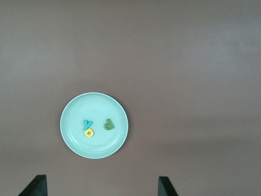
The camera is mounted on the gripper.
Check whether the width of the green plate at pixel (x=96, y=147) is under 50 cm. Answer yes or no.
yes
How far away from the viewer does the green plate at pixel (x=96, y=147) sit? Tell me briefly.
The green plate at pixel (x=96, y=147) lies at roughly 58.0 cm from the camera.
